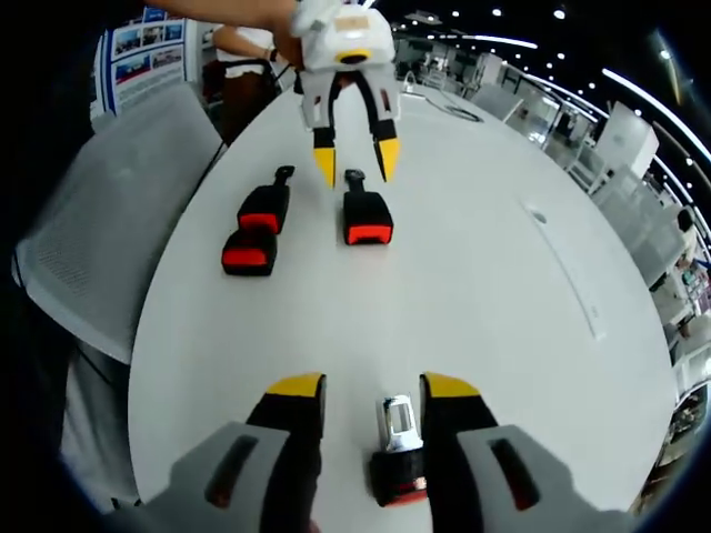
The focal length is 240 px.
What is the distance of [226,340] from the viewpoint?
0.170m

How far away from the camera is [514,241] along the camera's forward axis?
296mm

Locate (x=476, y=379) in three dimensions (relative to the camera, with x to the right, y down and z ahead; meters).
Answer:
(0.099, 0.095, 0.175)

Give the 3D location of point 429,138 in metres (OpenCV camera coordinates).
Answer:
(0.160, -0.325, 0.492)

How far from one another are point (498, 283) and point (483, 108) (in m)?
1.611

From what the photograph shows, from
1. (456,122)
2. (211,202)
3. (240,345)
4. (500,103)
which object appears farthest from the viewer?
(500,103)

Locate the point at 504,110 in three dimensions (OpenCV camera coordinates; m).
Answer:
(0.883, -1.010, 1.015)

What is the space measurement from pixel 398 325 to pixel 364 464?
121 millimetres

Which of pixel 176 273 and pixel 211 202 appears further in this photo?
pixel 211 202

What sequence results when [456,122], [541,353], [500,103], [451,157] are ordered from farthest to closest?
[500,103] > [456,122] > [451,157] > [541,353]

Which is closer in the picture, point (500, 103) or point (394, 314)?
point (394, 314)

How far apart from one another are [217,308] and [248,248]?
0.064 meters

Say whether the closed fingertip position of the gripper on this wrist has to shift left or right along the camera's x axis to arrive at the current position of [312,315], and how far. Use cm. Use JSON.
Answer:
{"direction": "left", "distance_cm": 4.8}

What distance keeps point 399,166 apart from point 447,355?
0.315m

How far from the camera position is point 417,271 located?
238 mm

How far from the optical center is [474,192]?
358 mm

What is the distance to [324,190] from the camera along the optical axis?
304 millimetres

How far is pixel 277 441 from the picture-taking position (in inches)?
2.13

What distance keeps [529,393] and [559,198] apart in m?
0.573

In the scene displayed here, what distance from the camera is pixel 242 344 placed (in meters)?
0.171

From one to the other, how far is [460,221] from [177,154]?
1.484ft

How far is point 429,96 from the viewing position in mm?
970

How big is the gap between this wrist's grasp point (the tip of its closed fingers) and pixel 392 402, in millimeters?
53

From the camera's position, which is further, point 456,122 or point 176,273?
point 456,122

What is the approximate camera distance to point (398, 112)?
0.640 ft

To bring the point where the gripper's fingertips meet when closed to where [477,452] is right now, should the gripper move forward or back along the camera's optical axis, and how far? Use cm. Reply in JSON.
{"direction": "back", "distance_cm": 7.9}

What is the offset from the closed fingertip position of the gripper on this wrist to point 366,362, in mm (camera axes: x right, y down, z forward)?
(-2, 11, 52)
